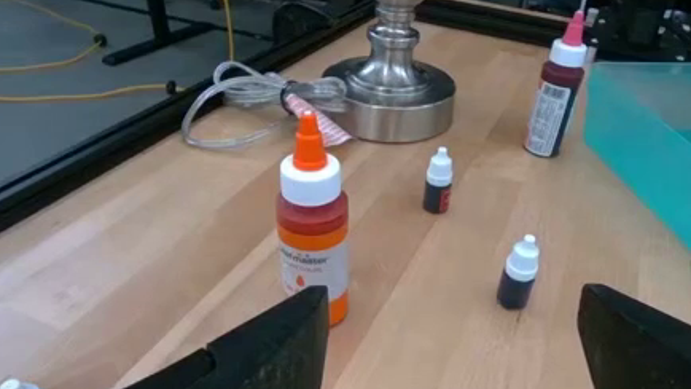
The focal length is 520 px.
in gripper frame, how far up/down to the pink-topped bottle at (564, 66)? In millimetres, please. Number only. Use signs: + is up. 32
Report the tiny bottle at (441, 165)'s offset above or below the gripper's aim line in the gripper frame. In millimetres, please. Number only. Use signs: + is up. -30
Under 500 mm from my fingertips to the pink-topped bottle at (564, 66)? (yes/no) Yes.
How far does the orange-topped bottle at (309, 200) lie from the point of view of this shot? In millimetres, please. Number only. 233
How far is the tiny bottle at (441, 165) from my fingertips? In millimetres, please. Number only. 256
